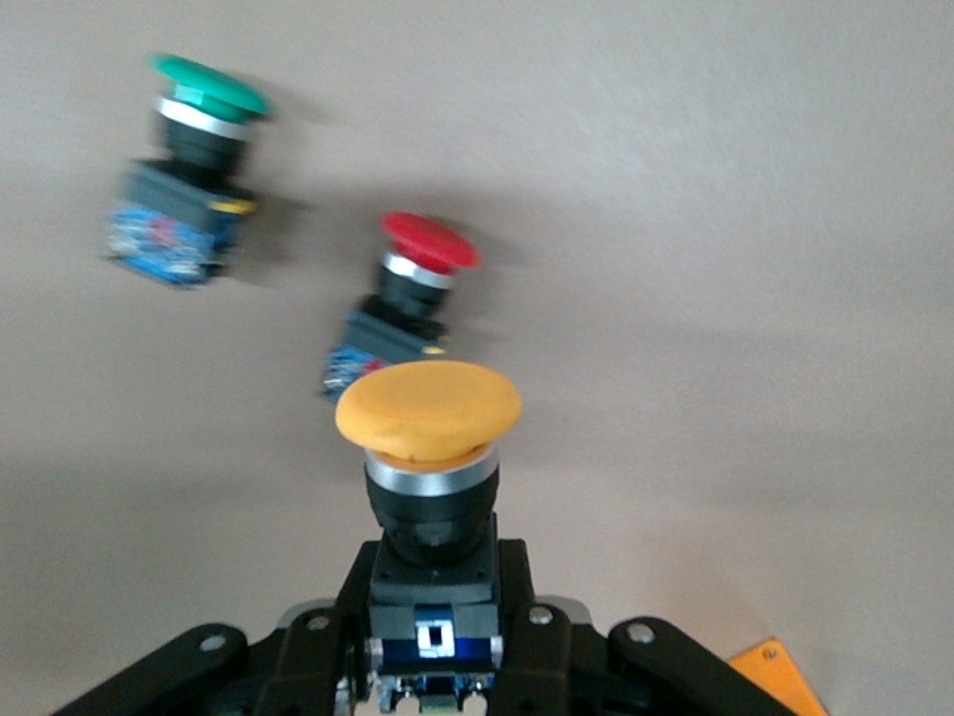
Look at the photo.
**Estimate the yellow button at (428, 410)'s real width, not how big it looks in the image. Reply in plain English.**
Measured across, the yellow button at (428, 410) comes to 1.5 inches.

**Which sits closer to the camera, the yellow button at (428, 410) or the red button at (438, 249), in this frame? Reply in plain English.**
Between the yellow button at (428, 410) and the red button at (438, 249), the lens is nearest to the yellow button.

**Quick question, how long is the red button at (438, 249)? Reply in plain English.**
Lengthwise, the red button at (438, 249) comes in at around 1.5 inches.

